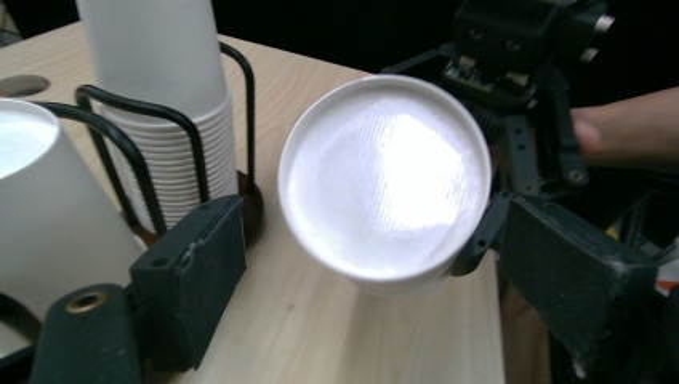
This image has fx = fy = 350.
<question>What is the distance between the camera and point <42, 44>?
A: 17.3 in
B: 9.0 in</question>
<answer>A</answer>
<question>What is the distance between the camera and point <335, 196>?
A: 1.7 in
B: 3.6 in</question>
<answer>B</answer>
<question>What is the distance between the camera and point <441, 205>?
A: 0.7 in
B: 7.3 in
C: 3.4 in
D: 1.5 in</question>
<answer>C</answer>
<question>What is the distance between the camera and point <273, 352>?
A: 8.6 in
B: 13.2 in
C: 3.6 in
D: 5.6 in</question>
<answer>A</answer>
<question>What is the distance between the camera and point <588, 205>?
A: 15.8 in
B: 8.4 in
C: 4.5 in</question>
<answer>A</answer>
